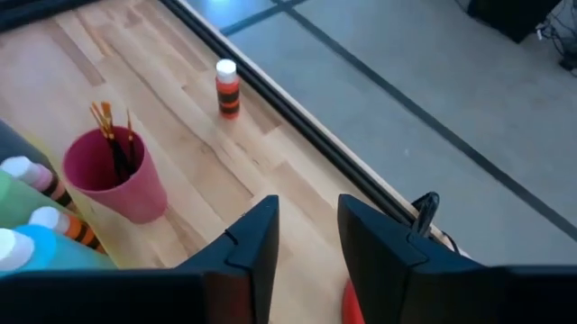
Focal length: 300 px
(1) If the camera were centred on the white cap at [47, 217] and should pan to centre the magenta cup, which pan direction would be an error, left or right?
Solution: left
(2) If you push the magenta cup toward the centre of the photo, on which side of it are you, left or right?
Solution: left
